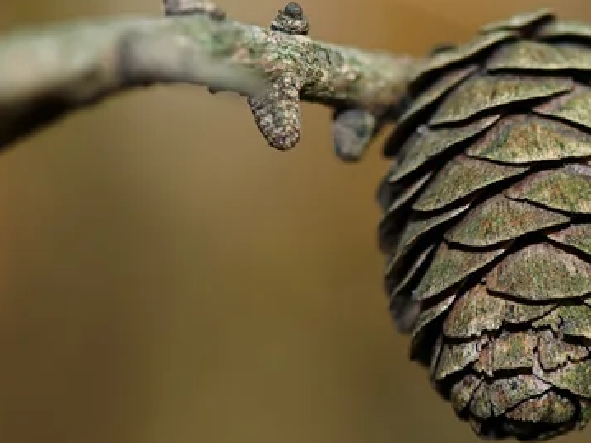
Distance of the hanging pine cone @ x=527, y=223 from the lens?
The camera is 3.9 inches from the hanging pine cone @ x=527, y=223.
